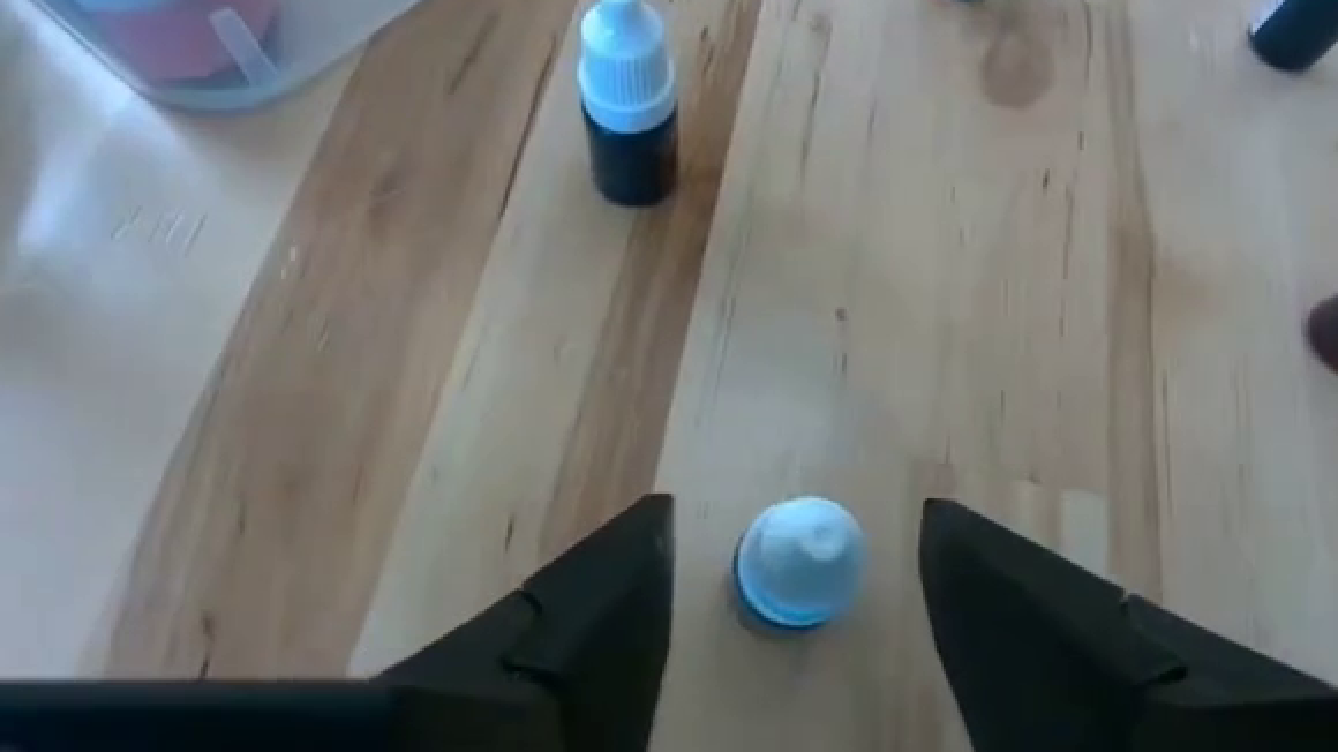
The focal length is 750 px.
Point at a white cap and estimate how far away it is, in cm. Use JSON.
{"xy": [628, 74], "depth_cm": 13.3}
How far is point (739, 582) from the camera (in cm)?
13.6
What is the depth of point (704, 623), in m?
0.14
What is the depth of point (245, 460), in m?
0.14
